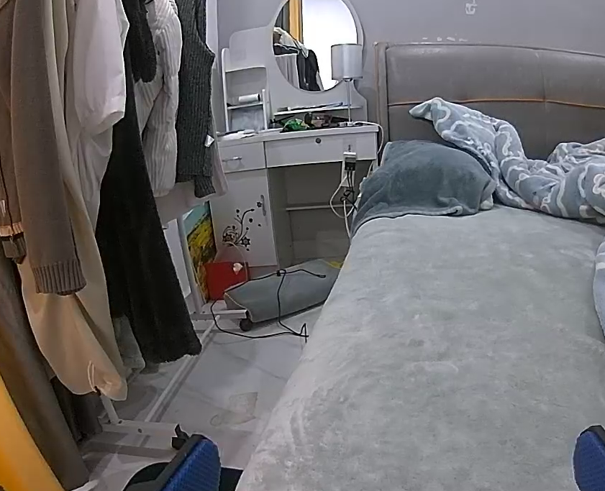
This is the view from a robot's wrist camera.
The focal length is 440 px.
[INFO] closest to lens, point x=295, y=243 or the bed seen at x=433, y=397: the bed seen at x=433, y=397
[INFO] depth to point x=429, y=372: 0.446 metres
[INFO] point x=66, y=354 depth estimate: 0.788 metres
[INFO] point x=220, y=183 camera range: 1.397 metres
